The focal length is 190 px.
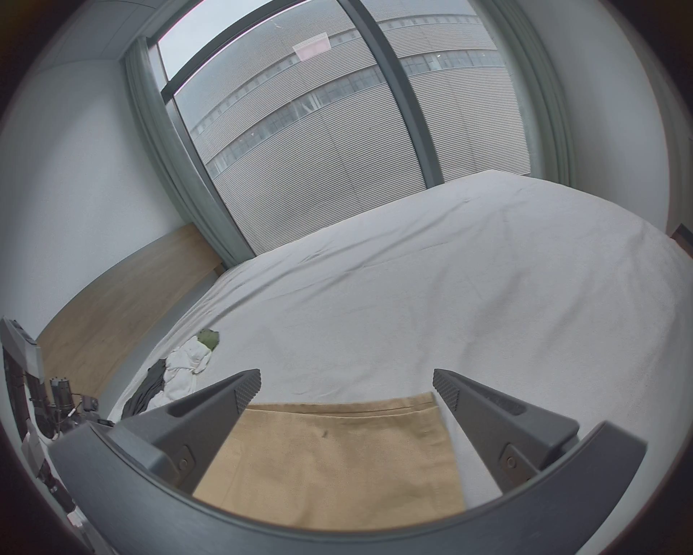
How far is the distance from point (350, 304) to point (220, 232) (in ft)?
4.109

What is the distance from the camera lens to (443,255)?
372mm

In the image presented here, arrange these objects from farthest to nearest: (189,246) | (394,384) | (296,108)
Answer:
(189,246) → (296,108) → (394,384)

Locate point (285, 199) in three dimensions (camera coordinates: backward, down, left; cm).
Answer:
(-115.7, -52.9, 40.0)

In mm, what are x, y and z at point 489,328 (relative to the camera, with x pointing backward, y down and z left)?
(-201, 64, -186)

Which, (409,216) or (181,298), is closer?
(409,216)

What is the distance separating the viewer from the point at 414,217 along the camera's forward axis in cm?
62.5

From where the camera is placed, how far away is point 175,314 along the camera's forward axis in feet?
2.871

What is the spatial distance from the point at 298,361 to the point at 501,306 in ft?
1.082

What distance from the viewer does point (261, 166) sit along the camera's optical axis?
1.051 metres

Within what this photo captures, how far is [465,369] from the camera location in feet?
0.586

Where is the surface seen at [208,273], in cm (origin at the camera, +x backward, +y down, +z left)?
(-116.2, -4.1, 98.7)

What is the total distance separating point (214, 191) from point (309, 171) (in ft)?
2.367

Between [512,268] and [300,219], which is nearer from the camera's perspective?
[512,268]

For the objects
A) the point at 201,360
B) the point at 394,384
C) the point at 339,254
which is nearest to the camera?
the point at 394,384

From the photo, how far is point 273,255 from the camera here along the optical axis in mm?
1057

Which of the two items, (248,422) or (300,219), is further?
(300,219)

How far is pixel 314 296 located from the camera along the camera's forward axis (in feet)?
1.504

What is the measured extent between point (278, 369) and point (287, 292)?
0.878 feet

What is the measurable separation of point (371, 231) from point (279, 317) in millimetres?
434

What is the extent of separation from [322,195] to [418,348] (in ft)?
3.682

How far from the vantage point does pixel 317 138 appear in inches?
37.70

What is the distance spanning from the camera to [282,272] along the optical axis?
2.278ft
